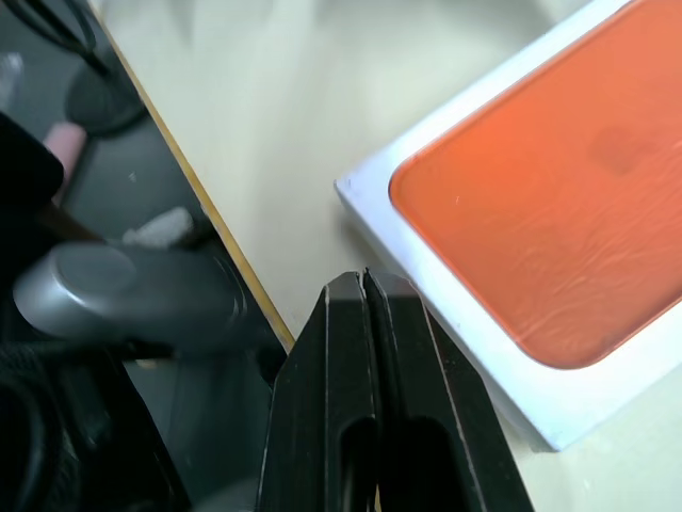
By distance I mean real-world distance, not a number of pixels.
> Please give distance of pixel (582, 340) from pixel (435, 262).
3.9 cm
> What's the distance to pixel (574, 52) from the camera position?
13.0 cm
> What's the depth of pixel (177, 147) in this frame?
20.7 cm
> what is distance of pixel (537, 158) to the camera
12.1 cm
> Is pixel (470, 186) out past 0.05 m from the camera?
Yes
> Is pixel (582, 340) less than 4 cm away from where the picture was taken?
No
